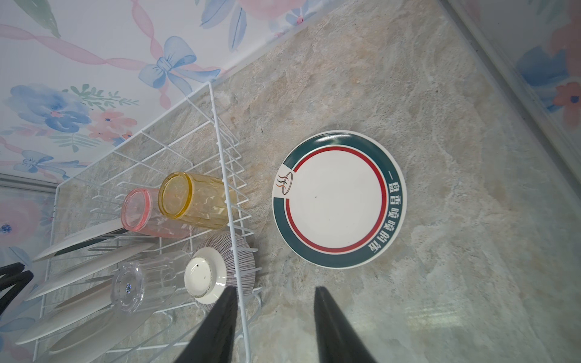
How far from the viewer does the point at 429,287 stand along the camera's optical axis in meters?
0.231

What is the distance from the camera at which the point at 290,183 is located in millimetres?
319

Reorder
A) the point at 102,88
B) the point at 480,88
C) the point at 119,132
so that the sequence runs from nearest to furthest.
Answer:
1. the point at 480,88
2. the point at 102,88
3. the point at 119,132

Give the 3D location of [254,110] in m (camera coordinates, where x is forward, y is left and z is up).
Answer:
(0.401, 0.042, 0.130)

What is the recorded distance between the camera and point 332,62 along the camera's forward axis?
34.8 centimetres

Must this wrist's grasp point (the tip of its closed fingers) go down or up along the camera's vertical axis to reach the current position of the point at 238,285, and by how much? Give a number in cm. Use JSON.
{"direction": "down", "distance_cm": 4.6}

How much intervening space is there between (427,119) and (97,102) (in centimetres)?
67.5

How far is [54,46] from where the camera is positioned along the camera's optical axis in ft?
1.222

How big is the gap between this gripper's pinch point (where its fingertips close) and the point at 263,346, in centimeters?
26.9

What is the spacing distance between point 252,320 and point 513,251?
0.324 m

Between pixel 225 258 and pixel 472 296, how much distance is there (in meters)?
0.285

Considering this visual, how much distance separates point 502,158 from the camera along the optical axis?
0.227 metres

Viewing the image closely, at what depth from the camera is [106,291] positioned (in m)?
0.317

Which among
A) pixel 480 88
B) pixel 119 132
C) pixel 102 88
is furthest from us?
pixel 119 132

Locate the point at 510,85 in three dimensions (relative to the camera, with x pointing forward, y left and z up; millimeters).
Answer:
(249, -289, 110)

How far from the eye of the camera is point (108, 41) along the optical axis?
382mm

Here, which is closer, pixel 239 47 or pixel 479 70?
pixel 479 70

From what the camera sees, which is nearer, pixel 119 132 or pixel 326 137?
pixel 326 137

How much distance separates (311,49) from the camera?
373 mm

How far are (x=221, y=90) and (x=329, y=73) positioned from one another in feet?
0.789

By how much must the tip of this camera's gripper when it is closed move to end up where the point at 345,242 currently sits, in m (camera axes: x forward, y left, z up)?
(0.169, -0.092, -0.024)

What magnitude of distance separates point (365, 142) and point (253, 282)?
0.807 feet

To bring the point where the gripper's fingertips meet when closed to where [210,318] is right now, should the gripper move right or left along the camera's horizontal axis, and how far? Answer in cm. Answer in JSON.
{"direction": "left", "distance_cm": 2.2}

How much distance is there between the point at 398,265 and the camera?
0.246 metres

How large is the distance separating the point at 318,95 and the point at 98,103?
52.4cm

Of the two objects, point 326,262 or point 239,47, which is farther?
point 239,47

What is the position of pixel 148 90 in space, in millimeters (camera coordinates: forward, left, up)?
(490, 304, 206)
